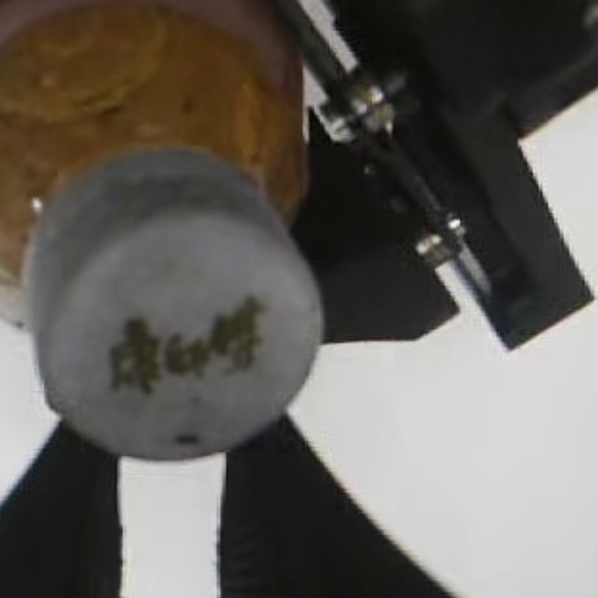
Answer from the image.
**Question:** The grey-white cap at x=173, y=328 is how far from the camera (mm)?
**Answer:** I'd estimate 89 mm.

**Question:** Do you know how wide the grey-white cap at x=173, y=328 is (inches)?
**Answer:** That'd be about 1.1 in.

